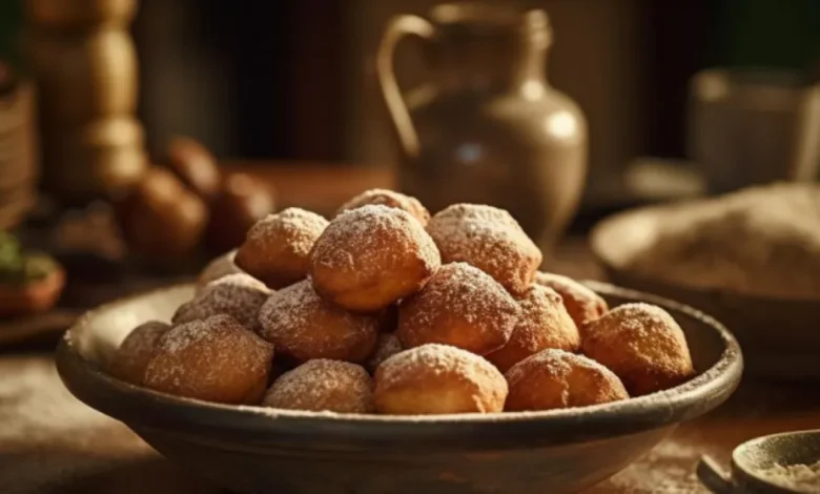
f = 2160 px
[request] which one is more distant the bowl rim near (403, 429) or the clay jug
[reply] clay jug
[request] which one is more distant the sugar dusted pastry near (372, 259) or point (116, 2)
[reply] point (116, 2)
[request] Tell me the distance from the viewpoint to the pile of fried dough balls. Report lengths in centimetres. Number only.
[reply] 85
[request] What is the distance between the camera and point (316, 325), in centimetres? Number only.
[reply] 84
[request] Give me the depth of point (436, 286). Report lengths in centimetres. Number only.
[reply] 84
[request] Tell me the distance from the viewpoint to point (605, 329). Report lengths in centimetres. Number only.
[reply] 87
